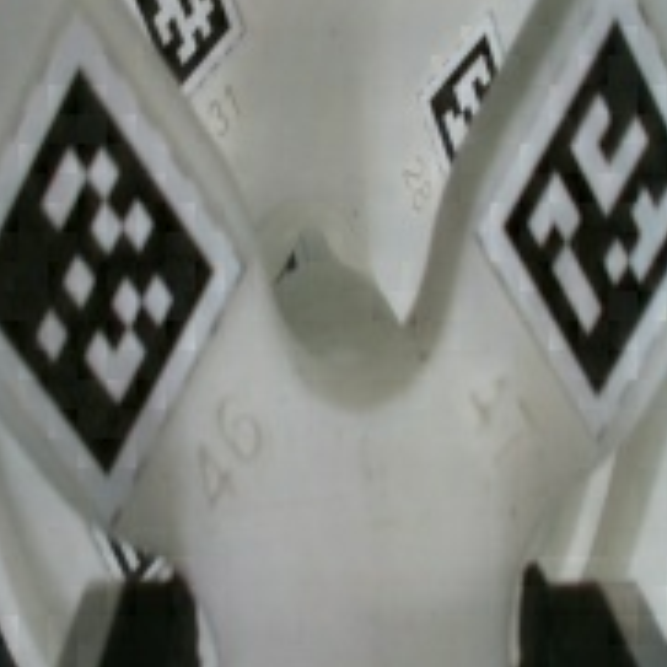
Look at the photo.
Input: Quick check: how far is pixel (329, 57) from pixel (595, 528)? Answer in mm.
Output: 110
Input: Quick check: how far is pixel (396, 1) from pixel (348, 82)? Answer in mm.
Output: 16
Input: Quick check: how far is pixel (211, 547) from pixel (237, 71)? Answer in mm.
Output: 90
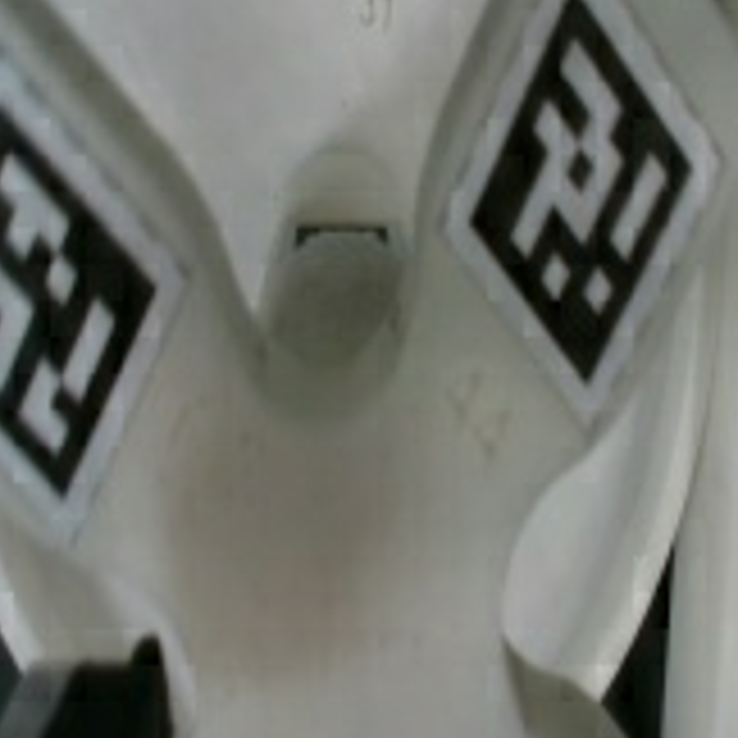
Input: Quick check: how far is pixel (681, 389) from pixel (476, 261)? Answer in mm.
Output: 135
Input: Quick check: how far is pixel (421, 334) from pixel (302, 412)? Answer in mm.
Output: 15
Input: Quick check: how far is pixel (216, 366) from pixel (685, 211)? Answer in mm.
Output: 57
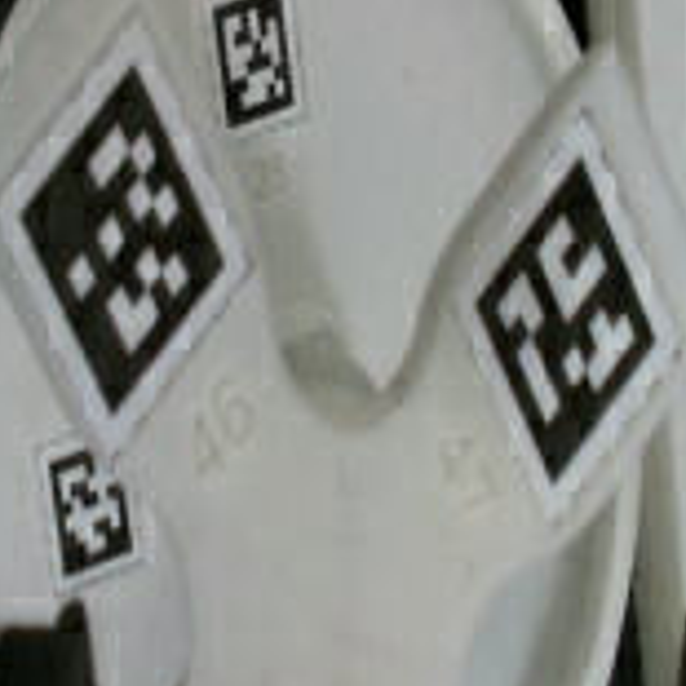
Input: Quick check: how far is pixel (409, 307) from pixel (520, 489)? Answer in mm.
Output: 112
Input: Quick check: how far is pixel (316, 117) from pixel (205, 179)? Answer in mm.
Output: 115
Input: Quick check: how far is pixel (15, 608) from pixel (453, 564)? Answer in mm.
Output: 155
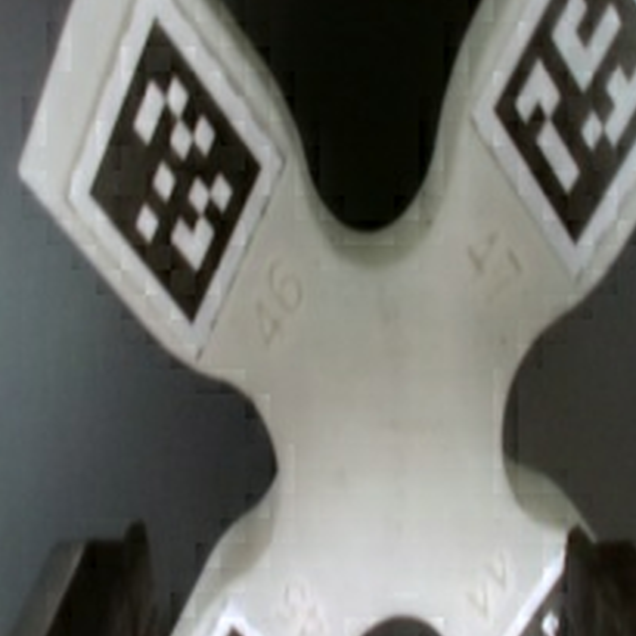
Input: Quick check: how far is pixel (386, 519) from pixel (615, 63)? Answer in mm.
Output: 58
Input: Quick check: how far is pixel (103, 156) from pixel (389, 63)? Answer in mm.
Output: 65
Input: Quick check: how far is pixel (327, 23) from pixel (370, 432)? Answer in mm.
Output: 56
